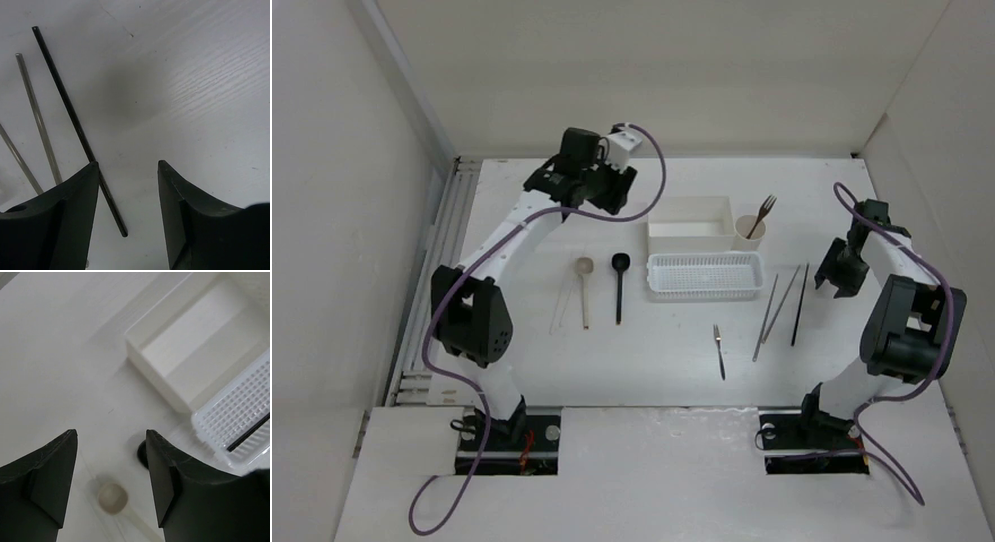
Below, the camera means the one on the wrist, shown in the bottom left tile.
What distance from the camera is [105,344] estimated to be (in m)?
0.346

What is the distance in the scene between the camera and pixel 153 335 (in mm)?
338

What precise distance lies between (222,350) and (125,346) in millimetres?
147

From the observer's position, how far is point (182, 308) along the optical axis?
0.340 metres

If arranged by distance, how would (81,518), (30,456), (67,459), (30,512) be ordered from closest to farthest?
1. (30,512)
2. (30,456)
3. (67,459)
4. (81,518)

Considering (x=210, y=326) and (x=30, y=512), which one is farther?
(x=210, y=326)

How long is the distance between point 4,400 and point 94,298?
220 mm

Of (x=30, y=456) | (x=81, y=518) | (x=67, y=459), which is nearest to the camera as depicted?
(x=30, y=456)

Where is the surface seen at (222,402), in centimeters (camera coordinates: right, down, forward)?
(13.1, -0.7, 34.0)

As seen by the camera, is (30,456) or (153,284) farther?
(153,284)

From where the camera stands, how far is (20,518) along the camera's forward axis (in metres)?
0.063

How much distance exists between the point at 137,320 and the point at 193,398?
0.481 feet

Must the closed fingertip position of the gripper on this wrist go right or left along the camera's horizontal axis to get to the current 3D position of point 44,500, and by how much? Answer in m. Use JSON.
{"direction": "left", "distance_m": 0.018}

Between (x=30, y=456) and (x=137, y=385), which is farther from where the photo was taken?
(x=137, y=385)

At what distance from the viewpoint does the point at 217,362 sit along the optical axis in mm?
342

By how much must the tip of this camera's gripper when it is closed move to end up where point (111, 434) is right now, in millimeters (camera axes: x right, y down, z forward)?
(-21, 25, 193)

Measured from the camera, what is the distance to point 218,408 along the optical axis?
1.113 feet

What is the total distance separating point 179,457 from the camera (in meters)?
0.093

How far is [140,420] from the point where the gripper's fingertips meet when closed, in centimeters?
19.5

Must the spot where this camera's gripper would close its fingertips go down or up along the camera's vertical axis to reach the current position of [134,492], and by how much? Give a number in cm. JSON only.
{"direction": "down", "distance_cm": 11.3}

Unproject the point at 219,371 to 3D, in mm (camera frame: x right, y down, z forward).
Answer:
(127, -53, 342)

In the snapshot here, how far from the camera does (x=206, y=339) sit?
34.3cm

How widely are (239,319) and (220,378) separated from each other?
94 millimetres

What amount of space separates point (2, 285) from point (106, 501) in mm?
397

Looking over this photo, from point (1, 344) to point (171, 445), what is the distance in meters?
0.356

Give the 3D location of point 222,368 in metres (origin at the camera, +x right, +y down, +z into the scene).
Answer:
(0.131, -0.059, 0.342)

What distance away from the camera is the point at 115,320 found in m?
0.347
